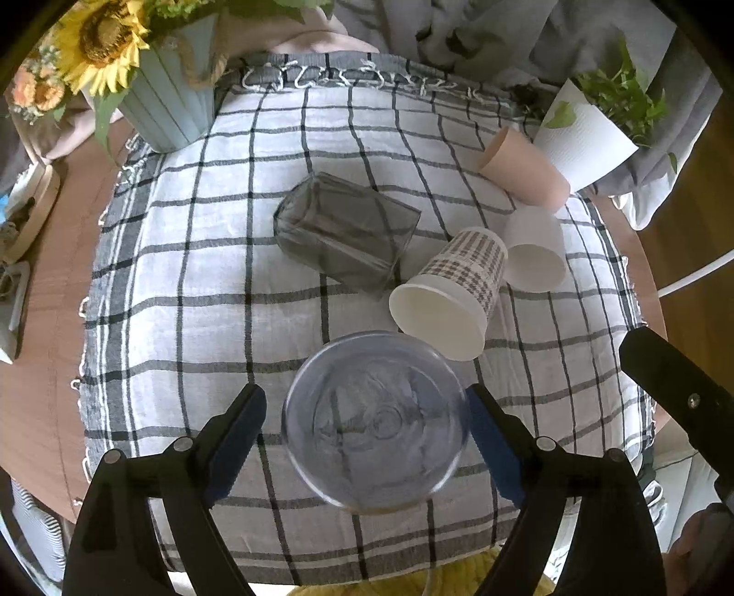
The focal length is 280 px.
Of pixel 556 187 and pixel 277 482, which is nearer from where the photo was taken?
pixel 277 482

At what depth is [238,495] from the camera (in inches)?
6.35

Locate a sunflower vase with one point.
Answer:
(161, 101)

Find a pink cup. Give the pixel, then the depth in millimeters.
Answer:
(523, 168), 240 millimeters

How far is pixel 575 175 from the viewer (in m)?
0.288

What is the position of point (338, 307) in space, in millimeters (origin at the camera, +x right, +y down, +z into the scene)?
(-19, -2, 215)

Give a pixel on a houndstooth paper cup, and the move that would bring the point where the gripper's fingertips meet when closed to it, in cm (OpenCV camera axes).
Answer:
(452, 287), offset (5.3, -4.9, 3.1)

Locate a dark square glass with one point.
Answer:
(344, 232)

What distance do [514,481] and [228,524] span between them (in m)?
0.208

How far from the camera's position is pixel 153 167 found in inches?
8.97

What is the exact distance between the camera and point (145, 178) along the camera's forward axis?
0.728 feet

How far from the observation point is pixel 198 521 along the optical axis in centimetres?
4.2

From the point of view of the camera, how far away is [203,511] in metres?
0.046

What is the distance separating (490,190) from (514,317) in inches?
6.08

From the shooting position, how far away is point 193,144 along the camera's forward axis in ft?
0.798

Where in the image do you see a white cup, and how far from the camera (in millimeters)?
(535, 250), 201 millimeters

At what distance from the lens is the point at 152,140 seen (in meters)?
0.210

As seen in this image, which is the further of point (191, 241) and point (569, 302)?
point (569, 302)

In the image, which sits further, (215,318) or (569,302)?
(569,302)

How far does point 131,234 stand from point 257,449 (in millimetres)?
235

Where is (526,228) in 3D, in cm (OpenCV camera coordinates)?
(14.1, -7.1, 20.7)

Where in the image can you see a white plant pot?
(583, 133)

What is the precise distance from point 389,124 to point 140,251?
30.9 cm
